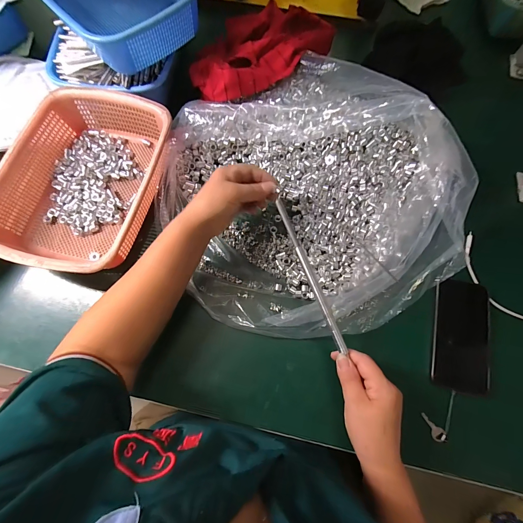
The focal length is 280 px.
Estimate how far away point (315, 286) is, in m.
0.35
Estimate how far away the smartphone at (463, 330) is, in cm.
39.9
